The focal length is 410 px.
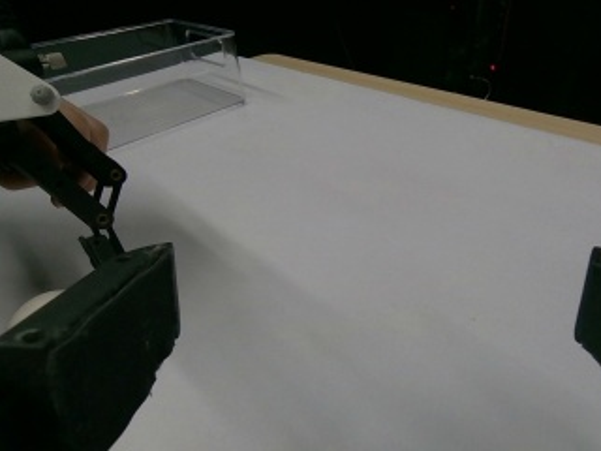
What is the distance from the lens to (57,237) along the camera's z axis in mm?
306

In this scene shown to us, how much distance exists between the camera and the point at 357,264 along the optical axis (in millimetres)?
242

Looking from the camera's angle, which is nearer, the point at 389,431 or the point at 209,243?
the point at 389,431

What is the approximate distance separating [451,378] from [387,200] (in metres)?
0.146

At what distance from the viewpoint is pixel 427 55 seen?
1.337 meters

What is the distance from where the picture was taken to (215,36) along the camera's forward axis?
0.456 metres

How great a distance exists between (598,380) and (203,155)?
337 millimetres

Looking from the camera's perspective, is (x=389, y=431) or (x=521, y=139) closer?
(x=389, y=431)

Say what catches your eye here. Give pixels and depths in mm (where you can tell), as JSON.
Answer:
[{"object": "tray", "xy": [139, 72], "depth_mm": 391}, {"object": "ball", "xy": [38, 305]}]

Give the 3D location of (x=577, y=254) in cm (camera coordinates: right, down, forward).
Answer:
(16.3, 1.7, 22.5)

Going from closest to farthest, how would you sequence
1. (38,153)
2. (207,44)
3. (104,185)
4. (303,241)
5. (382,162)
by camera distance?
(38,153), (104,185), (303,241), (382,162), (207,44)

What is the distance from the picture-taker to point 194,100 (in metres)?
0.470

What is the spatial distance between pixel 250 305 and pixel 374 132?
0.752 feet

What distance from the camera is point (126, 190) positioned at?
13.75 inches

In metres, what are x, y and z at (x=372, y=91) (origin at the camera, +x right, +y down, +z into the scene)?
(0.086, -0.158, 0.475)

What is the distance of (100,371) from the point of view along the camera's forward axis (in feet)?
0.209

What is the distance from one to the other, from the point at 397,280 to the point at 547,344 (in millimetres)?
80

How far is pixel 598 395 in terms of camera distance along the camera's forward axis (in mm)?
159
